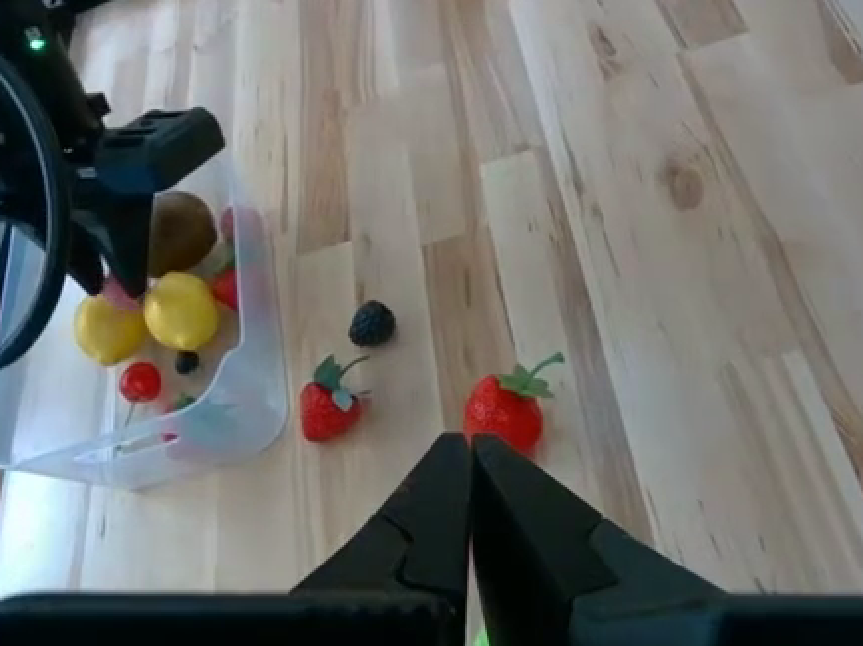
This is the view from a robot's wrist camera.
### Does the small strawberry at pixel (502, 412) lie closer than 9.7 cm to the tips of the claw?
no

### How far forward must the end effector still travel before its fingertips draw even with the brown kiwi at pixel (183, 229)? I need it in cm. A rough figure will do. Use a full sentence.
The remaining forward travel before the fingers are even with the brown kiwi at pixel (183, 229) is 30 cm.

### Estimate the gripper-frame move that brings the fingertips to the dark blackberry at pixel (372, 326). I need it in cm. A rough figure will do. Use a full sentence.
It's 4 cm to the left, 5 cm down and 24 cm forward in the gripper's frame.

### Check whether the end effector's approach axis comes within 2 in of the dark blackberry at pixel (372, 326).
no

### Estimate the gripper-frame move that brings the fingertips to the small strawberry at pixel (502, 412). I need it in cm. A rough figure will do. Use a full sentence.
Move 3 cm to the right, 7 cm down and 17 cm forward.

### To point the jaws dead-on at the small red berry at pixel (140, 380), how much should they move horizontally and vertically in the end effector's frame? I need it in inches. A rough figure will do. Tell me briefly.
Shift 7 in to the left and 4 in down.

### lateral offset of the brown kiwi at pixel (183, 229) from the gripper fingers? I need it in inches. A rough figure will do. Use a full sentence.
Relative to the jaws, the side-to-side position of the brown kiwi at pixel (183, 229) is 6 in to the left.

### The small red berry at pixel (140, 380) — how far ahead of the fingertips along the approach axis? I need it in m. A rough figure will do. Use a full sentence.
The small red berry at pixel (140, 380) lies ahead of the gripper tips, along the gripper axis, by 0.26 m.

